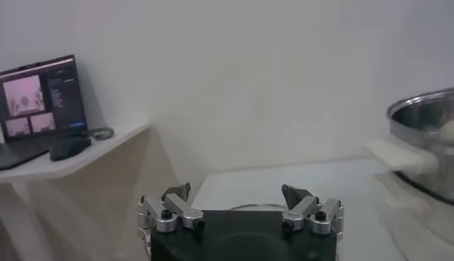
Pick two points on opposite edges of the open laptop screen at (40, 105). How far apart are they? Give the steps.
Actual size ≈ 23.1 cm
Endpoints: (33, 64), (45, 133)
Apparent size = √((45 - 33)² + (133 - 64)²) = 70 px
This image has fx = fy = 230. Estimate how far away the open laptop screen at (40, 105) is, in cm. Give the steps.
Distance = focal length · actual size / apparent size = 230 · 23.1 / 70 = 75.9 cm
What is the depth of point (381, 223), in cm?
43.3
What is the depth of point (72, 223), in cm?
97.6
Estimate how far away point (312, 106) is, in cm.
66.4
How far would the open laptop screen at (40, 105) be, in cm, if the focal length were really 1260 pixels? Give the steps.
Distance = focal length · actual size / apparent size = 1260 · 23.1 / 70 = 415.8 cm
